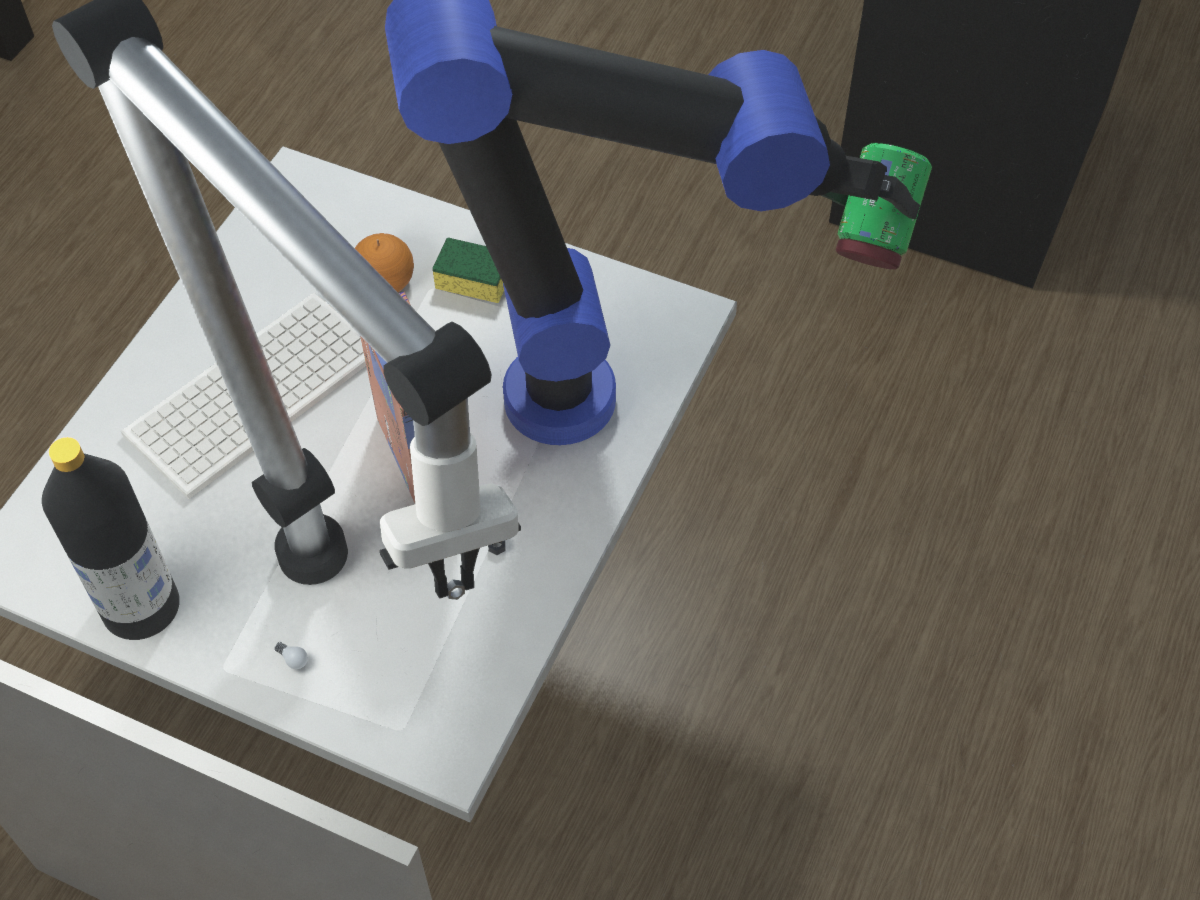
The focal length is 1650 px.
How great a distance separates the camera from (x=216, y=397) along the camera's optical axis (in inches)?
78.98

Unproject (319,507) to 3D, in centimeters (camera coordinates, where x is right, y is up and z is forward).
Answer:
(-30.6, -6.3, 180.5)

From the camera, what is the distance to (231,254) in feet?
7.064

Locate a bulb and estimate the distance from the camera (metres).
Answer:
(292, 655), 1.797 metres

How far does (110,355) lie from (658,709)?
115.4 cm

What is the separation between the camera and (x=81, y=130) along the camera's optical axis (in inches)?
125.03

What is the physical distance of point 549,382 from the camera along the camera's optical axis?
192.2cm

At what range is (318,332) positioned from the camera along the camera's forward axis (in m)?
2.058

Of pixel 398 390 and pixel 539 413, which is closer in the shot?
pixel 398 390

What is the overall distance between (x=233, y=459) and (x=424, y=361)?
702 millimetres

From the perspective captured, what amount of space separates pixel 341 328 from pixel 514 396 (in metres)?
0.251

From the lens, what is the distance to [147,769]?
5.456ft

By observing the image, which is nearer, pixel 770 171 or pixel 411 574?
pixel 770 171

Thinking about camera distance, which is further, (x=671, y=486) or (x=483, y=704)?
(x=671, y=486)

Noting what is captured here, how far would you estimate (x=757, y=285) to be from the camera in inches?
116.03

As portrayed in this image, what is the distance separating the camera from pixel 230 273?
1554 millimetres

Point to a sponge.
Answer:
(467,271)

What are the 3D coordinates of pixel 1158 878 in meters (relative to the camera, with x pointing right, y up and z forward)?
(0.788, -0.604, 2.332)

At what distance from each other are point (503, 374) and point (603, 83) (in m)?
0.581
